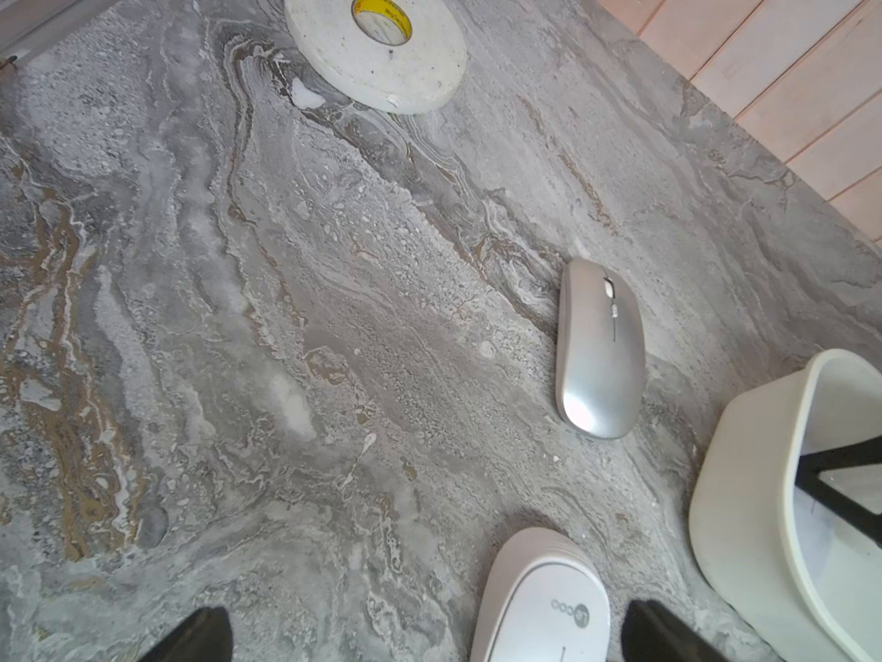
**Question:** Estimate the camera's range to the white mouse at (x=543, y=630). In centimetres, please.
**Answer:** About 17.6 centimetres.

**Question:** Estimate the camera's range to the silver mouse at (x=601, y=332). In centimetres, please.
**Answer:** About 24.3 centimetres.

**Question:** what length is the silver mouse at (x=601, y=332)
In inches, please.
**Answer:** It's about 4.0 inches long.

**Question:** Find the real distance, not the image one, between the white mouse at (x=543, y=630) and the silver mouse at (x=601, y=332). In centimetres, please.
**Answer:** Roughly 15.0 centimetres.

